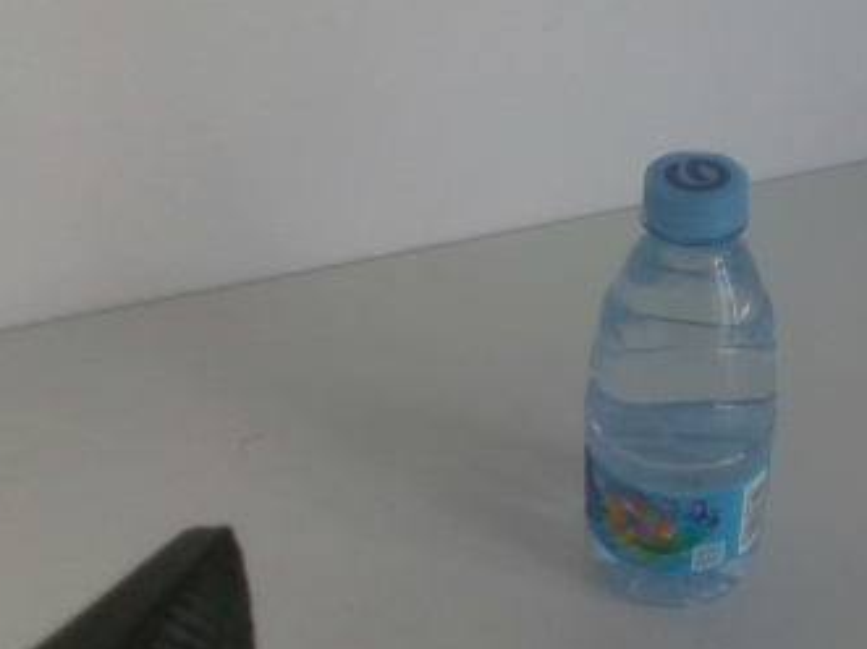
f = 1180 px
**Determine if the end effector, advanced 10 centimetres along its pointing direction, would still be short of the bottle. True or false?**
True.

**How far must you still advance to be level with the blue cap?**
22.6 centimetres.

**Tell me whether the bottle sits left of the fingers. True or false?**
False.

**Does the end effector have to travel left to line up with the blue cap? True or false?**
False.

